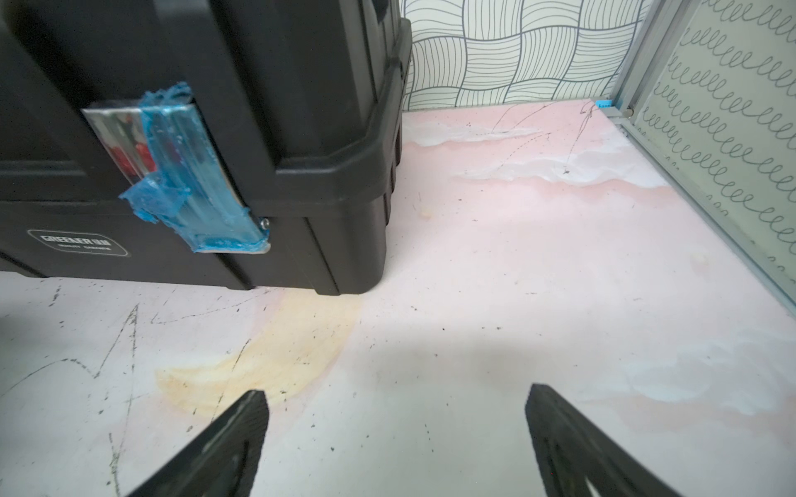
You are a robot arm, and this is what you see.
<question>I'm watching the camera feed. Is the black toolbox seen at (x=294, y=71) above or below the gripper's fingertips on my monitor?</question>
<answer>Above</answer>
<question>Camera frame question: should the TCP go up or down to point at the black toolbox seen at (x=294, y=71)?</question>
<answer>Up</answer>
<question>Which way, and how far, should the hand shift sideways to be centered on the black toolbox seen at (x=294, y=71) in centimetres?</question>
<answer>Left 3.4 centimeters</answer>
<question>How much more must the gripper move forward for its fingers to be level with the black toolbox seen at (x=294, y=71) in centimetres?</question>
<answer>4.3 centimeters</answer>
